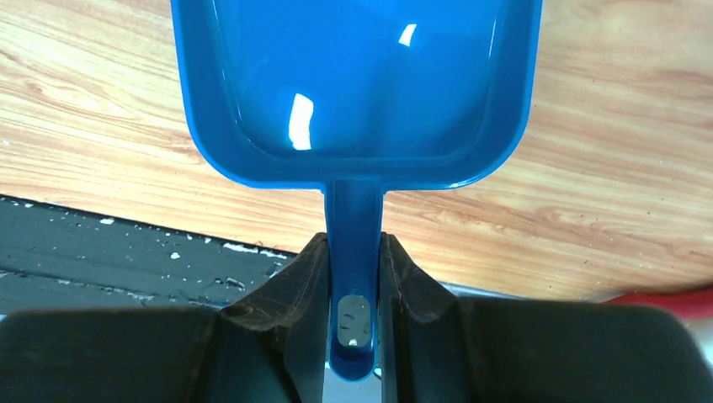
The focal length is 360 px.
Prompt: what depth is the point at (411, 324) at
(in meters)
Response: 0.063 meters.

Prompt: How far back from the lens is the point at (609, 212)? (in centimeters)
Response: 21.6 centimeters.

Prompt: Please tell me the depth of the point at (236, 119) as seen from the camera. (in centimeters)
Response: 14.1 centimeters.

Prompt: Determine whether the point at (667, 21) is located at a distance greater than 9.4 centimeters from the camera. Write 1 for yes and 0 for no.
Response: 1

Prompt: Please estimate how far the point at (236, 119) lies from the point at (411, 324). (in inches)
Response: 4.3 inches.

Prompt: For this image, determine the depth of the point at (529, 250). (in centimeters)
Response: 23.5 centimeters.

